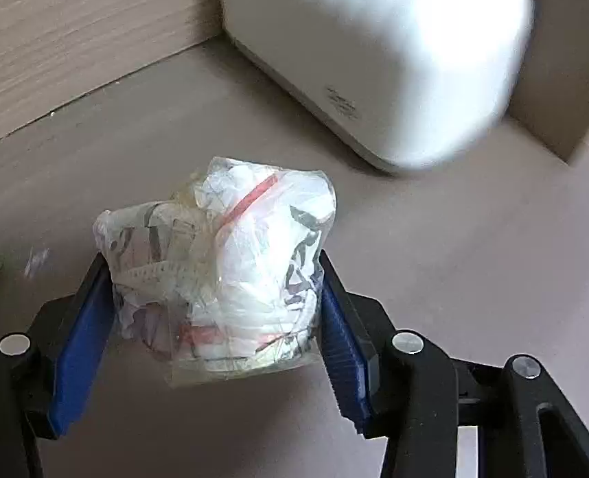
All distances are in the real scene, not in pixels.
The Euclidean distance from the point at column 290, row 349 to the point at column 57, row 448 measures 123 mm.
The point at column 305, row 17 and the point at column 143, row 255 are 135 mm apart.
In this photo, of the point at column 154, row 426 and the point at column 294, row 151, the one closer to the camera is the point at column 154, row 426.
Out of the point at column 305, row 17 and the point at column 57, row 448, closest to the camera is the point at column 57, row 448.
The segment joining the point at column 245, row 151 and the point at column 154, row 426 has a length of 147 mm.
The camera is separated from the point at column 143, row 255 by 97 mm.
